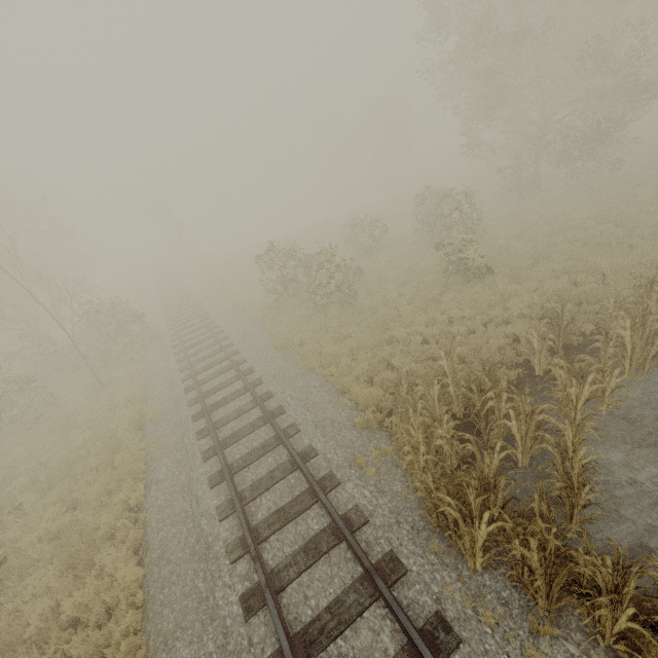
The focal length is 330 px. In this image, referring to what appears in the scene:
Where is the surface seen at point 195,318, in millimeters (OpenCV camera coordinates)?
(-7929, -643, 19594)

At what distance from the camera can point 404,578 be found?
5109 mm

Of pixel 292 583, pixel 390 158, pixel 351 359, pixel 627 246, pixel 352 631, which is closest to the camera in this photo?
pixel 352 631

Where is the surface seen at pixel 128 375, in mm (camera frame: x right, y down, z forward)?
(-9775, 2275, 16000)

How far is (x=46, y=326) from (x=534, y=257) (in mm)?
29151

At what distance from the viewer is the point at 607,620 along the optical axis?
3.75 m

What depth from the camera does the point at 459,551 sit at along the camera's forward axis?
534 centimetres

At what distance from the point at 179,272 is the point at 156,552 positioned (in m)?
32.8

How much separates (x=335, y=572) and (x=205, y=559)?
9.03ft

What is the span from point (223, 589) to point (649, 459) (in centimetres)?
826

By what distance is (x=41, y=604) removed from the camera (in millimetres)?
6637

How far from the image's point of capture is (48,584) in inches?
281

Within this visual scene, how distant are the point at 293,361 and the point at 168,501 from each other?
581cm

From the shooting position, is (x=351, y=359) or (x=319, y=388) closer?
(x=319, y=388)

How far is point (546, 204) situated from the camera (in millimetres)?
18953

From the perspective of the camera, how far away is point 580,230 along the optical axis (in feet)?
47.9

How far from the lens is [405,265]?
1806 cm

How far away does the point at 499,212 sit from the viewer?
2061 cm

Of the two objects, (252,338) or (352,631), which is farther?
(252,338)

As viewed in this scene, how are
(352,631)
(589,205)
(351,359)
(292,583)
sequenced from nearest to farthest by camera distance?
(352,631) → (292,583) → (351,359) → (589,205)

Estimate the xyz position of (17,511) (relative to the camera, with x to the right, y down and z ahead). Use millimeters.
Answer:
(-9401, 5517, 9945)

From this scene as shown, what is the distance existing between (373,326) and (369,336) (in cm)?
137
